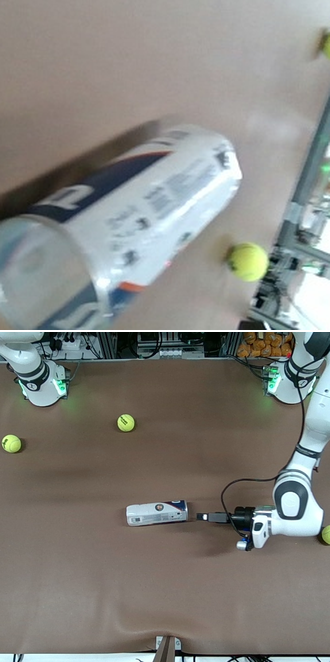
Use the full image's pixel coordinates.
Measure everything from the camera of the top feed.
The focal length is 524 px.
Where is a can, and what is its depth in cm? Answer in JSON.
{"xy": [113, 233], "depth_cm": 26.1}
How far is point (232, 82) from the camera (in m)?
0.565
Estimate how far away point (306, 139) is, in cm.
131.7
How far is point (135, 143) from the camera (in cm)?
39.5
